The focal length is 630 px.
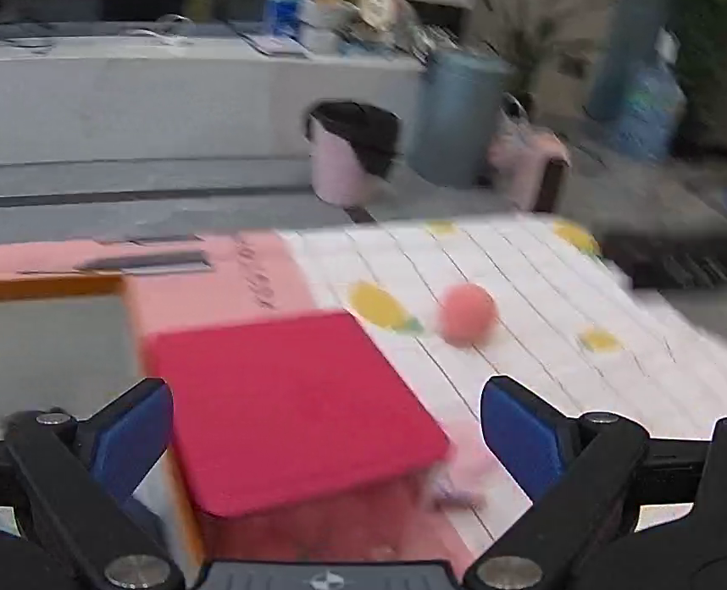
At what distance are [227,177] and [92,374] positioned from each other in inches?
53.77

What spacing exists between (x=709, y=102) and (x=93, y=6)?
2630 millimetres

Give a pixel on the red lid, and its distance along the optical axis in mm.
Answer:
[292, 405], 264 mm

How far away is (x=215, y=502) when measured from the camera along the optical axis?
21.5 centimetres

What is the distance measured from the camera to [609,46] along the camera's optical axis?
248.9 cm

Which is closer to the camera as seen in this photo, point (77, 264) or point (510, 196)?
point (77, 264)

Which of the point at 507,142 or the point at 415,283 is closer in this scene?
the point at 415,283

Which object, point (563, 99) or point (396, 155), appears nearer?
point (396, 155)

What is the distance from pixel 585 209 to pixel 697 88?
4.133 ft

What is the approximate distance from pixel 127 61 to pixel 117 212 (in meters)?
0.426

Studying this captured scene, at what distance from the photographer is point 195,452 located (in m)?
0.230

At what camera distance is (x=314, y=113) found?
1550 mm

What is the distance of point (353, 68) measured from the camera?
1.783 metres

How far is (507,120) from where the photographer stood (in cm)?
200.8

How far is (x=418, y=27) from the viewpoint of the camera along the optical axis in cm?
199.0

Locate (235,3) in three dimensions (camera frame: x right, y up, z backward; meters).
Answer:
(-0.387, 0.892, -1.780)

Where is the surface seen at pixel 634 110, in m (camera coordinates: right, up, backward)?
(1.212, 0.793, -2.554)

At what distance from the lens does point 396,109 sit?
6.313 feet
